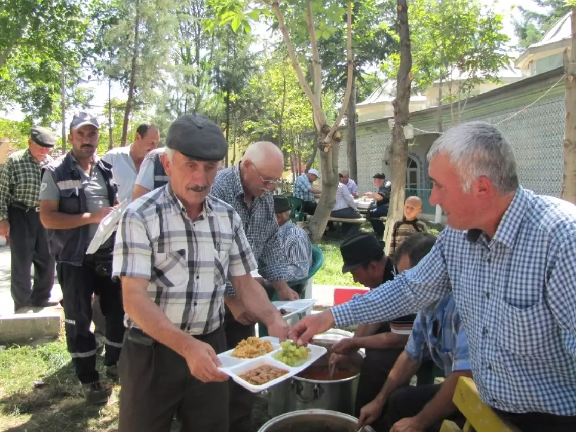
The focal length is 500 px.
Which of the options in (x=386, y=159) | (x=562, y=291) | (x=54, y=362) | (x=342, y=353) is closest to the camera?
(x=562, y=291)

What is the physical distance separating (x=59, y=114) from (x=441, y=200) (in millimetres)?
29419

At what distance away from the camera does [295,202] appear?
1250 centimetres

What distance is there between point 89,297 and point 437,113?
1577 cm

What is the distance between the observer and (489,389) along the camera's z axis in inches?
74.8

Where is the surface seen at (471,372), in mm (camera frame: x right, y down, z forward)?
(851, 725, 2320)

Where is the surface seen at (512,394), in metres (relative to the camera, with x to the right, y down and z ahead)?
(0.82, 0.65, 1.83)

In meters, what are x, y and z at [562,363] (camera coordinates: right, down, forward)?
(0.95, 0.51, 1.72)

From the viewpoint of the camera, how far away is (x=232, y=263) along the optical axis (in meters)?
2.47

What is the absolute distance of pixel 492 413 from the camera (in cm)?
192

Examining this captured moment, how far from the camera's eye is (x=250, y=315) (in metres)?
2.78

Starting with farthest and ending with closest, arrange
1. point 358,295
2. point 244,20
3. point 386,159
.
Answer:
point 386,159 → point 244,20 → point 358,295

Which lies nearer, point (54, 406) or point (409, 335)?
point (409, 335)

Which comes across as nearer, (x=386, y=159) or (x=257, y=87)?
(x=386, y=159)

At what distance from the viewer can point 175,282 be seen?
216cm

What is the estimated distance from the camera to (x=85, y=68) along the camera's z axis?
60.3 ft

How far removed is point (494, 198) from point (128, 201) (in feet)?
9.64

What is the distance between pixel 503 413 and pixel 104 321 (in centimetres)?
388

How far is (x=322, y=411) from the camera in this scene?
280 centimetres

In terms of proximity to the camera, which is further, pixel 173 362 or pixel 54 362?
pixel 54 362

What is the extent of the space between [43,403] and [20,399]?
8.3 inches

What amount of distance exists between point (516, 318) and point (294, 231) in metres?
2.73

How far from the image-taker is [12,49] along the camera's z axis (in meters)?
12.7
